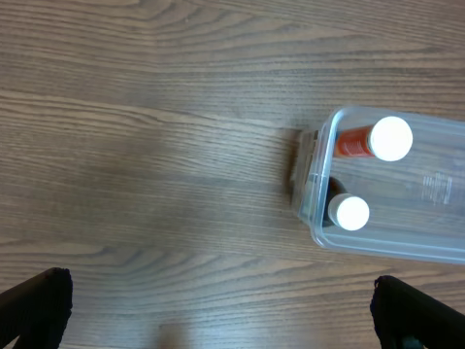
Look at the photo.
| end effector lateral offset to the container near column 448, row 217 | 0.30 m to the right. |
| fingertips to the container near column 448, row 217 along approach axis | 0.27 m. |
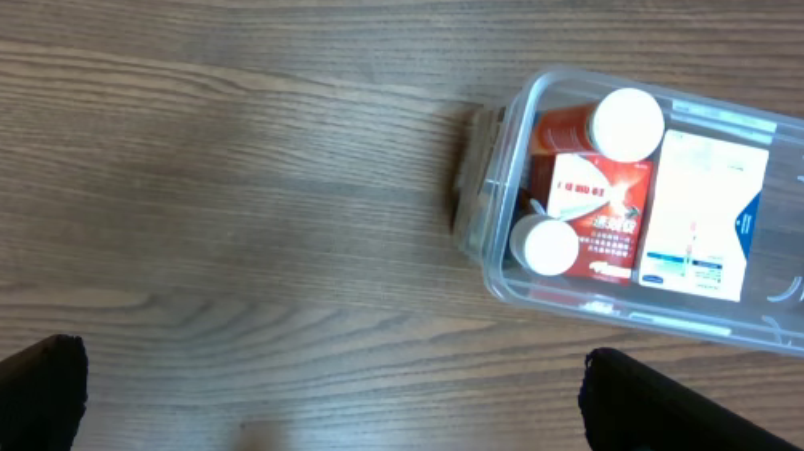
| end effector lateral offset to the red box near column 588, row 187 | 0.17 m to the right. |
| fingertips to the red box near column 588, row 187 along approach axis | 0.24 m. |
